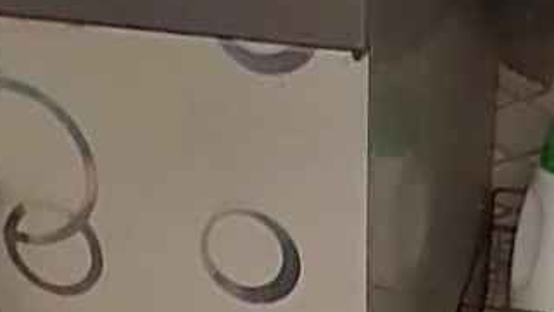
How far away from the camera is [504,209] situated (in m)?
0.966

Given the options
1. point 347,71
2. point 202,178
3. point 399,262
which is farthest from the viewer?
point 399,262

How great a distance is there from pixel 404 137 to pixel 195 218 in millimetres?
429

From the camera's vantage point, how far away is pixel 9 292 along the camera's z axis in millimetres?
651

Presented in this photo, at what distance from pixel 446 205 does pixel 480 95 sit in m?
0.145

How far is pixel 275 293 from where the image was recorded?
1.896ft

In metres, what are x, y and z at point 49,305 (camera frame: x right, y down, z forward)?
(-0.140, 0.093, 0.644)

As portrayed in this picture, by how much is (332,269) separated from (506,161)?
17.36 inches

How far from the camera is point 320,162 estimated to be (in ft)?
1.747

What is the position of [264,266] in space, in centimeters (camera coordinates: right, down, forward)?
(-0.7, 6.1, 57.1)

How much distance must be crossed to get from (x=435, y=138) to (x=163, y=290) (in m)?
0.426

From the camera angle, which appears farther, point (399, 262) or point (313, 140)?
point (399, 262)

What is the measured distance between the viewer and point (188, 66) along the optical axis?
1.729 ft

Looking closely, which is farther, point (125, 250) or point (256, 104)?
point (125, 250)

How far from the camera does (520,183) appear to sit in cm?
94.3

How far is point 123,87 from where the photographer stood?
553 millimetres

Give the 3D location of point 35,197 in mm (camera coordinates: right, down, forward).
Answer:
(-140, 24, 613)

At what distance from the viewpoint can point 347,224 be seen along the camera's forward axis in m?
0.548

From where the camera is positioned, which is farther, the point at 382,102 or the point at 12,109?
the point at 382,102

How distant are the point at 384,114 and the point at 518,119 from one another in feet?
0.406

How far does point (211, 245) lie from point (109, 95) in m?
0.099

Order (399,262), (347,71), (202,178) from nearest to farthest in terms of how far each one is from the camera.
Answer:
(347,71) < (202,178) < (399,262)

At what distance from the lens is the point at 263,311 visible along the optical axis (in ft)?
1.914
